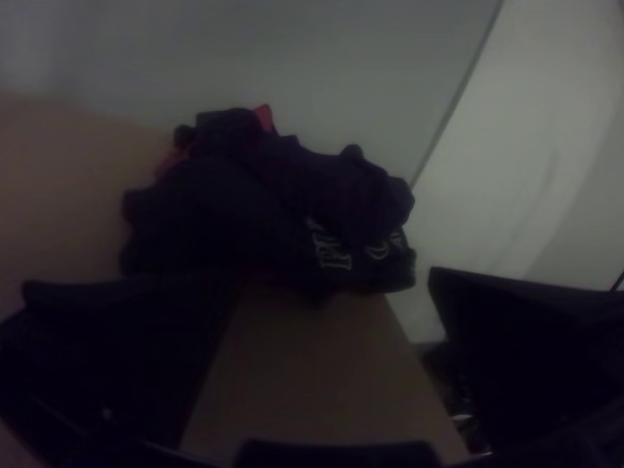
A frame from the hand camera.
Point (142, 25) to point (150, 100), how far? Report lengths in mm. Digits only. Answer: 176
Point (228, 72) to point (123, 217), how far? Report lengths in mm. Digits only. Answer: 427
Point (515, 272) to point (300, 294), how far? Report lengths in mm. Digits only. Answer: 1346
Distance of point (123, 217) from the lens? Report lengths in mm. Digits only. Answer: 270
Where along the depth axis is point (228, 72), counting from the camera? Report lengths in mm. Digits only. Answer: 548
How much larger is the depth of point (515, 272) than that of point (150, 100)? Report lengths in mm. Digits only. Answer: 653
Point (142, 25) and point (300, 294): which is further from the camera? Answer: point (142, 25)
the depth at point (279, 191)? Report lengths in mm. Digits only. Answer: 263
